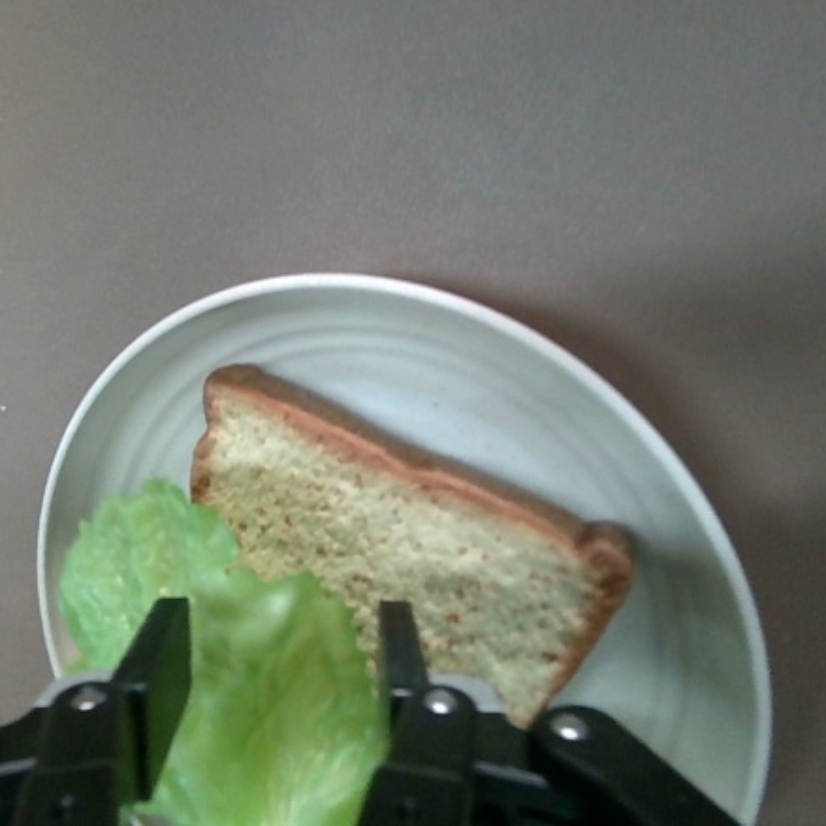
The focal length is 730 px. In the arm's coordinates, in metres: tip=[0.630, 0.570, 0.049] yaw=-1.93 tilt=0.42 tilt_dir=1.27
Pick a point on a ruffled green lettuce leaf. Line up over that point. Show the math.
Ruffled green lettuce leaf: at (264, 678)
Where the gripper would land: (286, 642)
Error right in the image ≈ 0.001 m
Error up in the image ≈ -0.001 m
Image right, in the arm's axes = (cos(yaw), sin(yaw)) = (cos(-1.93), sin(-1.93)) = (-0.352, -0.936)
Image up, in the arm's axes = (-sin(yaw), cos(yaw)) = (0.936, -0.352)
Move = error right · image right + error up · image up = 0.001 · (-0.352, -0.936) + (-0.001) · (0.936, -0.352) = (-0.001, -0.001) m
Target = tip + move = (0.630, 0.570) + (-0.001, -0.001) = (0.629, 0.569) m
Length of the move = √((-0.001)² + (-0.001)²) = 0.001 m
Lined up to begin with (within 0.02 m)? 0.001 < 0.02, so yes
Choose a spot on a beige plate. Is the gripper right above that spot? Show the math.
Beige plate: at (668, 469)
Where the gripper would land: (286, 642)
Error right in the image ≈ 0.078 m
Error up in the image ≈ 0.041 m
Image right, in the arm's axes = (cos(yaw), sin(yaw)) = (cos(-1.93), sin(-1.93)) = (-0.352, -0.936)
Image up, in the arm's axes = (-sin(yaw), cos(yaw)) = (0.936, -0.352)
Move = error right · image right + error up · image up = 0.078 · (-0.352, -0.936) + 0.041 · (0.936, -0.352) = (0.011, -0.087) m
Target = tip + move = (0.630, 0.570) + (0.011, -0.087) = (0.641, 0.483) m
Length of the move = √(0.011² + (-0.087)²) = 0.088 m
Lined up (within 0.02 m)? 0.088 ≥ 0.02, so no
